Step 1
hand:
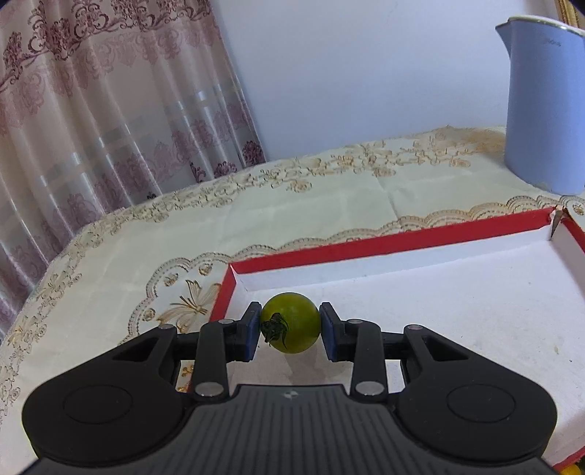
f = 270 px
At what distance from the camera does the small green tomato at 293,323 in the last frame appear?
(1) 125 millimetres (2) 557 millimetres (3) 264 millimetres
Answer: (1) 125 millimetres
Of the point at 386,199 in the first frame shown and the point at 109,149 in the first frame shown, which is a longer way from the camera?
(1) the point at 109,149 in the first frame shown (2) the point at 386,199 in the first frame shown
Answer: (1) the point at 109,149 in the first frame shown
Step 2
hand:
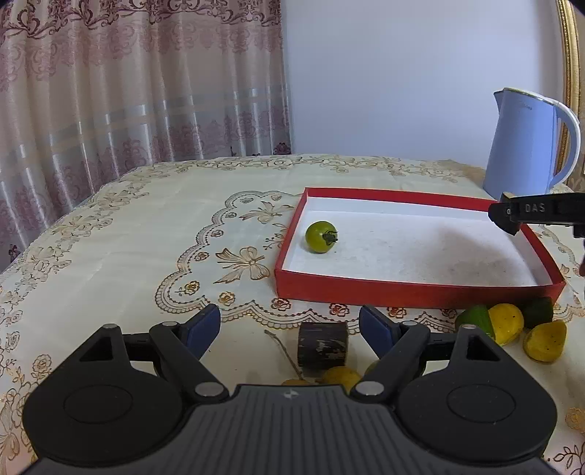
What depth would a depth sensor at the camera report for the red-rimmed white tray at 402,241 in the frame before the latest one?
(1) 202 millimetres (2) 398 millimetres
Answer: (1) 202 millimetres
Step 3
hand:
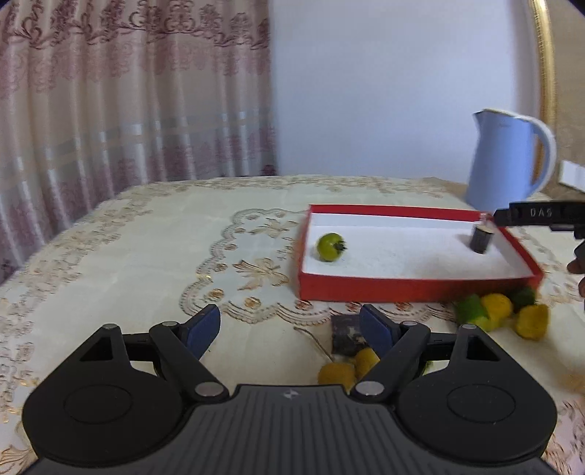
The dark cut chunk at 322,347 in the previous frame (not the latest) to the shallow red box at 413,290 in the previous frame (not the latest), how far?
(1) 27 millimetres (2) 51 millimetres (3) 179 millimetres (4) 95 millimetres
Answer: (4) 95 millimetres
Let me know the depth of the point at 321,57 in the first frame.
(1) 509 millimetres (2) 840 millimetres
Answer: (2) 840 millimetres
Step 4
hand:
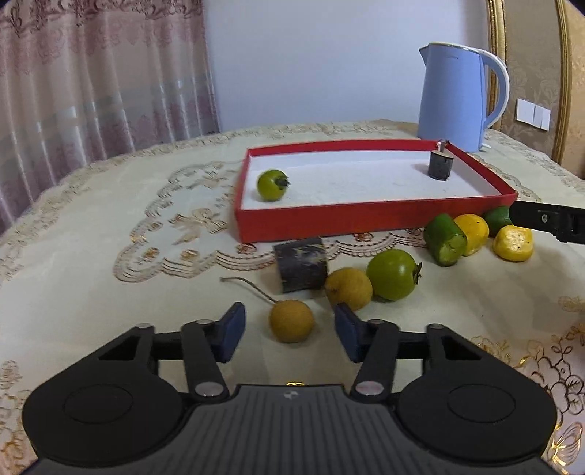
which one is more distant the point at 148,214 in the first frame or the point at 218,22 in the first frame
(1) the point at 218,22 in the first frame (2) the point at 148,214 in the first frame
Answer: (1) the point at 218,22 in the first frame
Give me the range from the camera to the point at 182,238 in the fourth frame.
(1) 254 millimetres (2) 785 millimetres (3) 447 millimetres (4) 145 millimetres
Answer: (1) 254 millimetres
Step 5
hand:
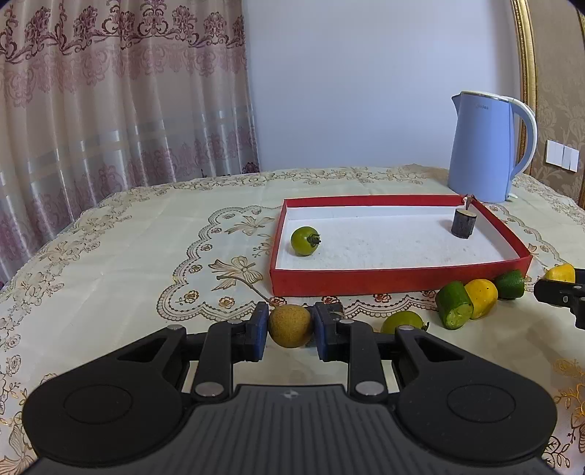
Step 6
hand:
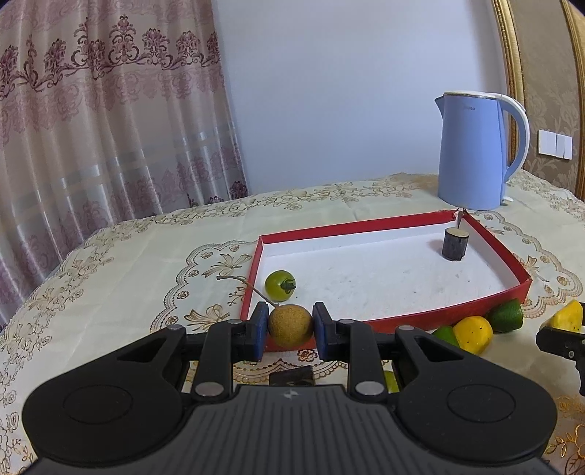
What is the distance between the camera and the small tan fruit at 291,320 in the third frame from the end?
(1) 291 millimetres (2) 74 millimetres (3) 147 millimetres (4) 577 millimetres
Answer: (3) 147 millimetres
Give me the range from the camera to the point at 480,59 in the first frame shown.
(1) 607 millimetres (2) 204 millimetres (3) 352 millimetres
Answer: (1) 607 millimetres
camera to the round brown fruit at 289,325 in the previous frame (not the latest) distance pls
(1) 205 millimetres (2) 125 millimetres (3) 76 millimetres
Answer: (2) 125 millimetres
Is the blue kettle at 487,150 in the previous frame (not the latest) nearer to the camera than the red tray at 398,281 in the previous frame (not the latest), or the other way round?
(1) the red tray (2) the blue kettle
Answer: (1) the red tray
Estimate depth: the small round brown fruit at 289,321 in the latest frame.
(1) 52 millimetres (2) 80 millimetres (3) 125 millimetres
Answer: (3) 125 millimetres
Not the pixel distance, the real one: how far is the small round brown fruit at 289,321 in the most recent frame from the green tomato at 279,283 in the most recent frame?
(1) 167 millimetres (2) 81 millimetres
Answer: (1) 167 millimetres
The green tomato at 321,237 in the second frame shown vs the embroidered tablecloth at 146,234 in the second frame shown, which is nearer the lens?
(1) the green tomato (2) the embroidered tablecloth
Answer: (1) the green tomato
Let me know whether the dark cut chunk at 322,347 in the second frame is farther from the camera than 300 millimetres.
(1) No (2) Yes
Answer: (1) No
